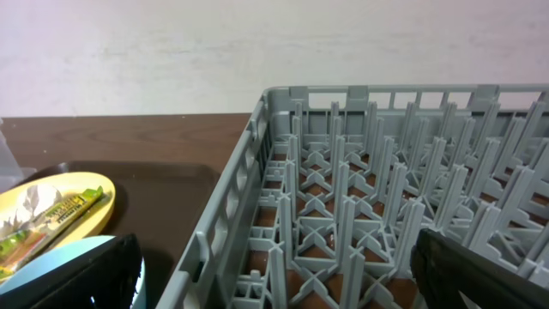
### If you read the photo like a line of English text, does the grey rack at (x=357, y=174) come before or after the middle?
After

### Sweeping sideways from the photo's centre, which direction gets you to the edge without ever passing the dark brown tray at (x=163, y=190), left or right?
Right

